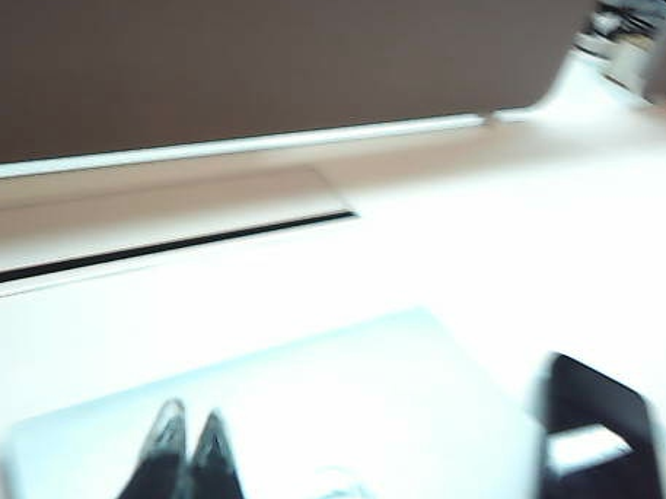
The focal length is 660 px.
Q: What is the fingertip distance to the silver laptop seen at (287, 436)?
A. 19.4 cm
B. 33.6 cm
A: B
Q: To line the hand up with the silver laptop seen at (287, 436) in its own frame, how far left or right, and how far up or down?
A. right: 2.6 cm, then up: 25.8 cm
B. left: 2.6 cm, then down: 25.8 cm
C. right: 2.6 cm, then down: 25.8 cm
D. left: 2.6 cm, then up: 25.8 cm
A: C
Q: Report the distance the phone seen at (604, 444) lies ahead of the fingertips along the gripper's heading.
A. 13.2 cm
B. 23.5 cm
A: B
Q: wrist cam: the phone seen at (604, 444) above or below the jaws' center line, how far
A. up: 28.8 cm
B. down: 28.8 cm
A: B
